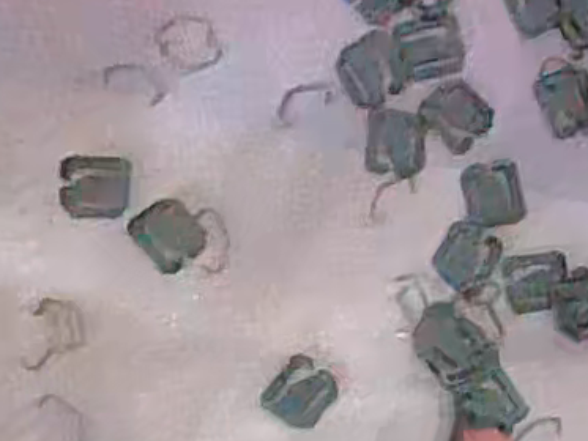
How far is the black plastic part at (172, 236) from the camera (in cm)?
56.0
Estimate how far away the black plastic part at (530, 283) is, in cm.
57.7
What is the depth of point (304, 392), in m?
0.567
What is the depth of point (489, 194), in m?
0.573
